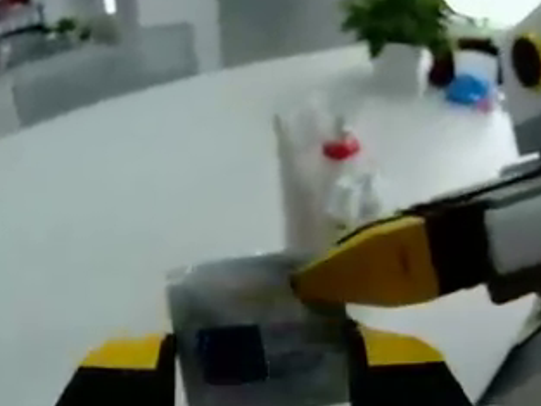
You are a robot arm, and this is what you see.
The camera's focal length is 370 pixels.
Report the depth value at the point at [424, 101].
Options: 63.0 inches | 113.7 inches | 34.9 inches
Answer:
34.9 inches
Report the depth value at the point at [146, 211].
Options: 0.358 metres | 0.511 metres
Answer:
0.511 metres
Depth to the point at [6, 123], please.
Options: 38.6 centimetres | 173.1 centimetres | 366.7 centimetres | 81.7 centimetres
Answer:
173.1 centimetres
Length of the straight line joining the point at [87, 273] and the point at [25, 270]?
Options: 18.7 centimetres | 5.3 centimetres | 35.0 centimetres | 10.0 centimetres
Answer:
10.0 centimetres
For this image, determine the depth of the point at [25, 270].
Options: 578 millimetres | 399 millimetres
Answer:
399 millimetres
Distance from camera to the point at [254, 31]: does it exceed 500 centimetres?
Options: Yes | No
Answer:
No
